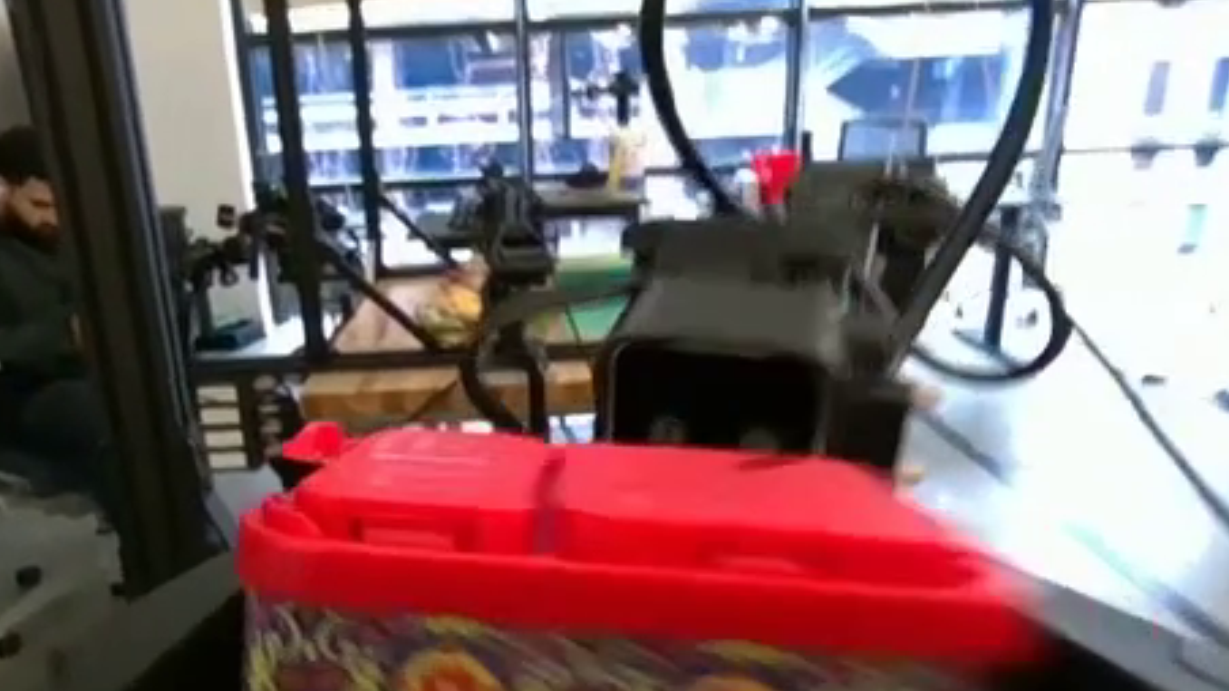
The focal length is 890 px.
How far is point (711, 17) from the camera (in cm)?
407.0
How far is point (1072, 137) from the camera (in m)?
4.050
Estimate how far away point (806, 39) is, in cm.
412.2
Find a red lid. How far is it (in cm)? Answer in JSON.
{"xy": [659, 542], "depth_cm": 7.5}
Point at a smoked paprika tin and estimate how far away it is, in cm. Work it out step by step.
Pixel: (626, 662)
Endpoints: (248, 674), (999, 674)
Apparent size = 999 - 248 = 751 px
Actual size ≈ 6.0 cm
Depth = focal length · actual size / apparent size = 890 · 6.0 / 751 = 7.1 cm
